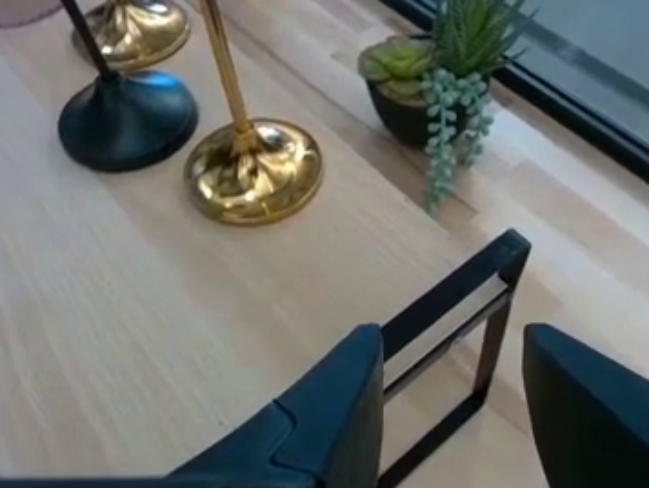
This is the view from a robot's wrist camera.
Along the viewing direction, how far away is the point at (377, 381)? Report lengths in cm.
8.8 centimetres
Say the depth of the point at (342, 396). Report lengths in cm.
7.5 centimetres
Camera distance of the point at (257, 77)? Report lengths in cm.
34.3 centimetres
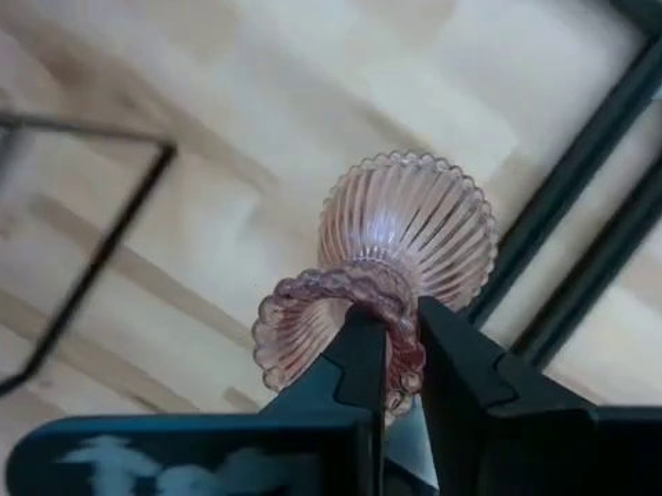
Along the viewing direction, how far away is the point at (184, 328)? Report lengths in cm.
32.8 centimetres
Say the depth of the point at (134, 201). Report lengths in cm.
31.7 centimetres
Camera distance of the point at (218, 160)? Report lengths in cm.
30.9 centimetres
